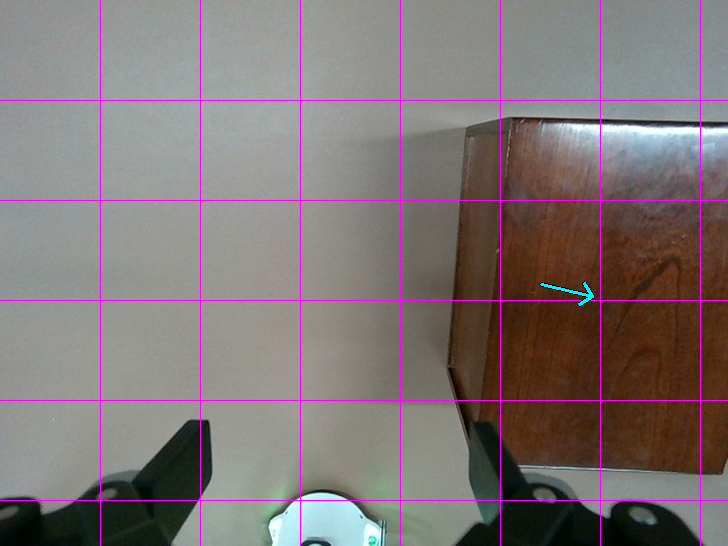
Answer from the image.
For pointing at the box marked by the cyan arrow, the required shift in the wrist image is up.
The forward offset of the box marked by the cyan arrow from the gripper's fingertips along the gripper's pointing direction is 24 cm.
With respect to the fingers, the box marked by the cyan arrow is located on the right.
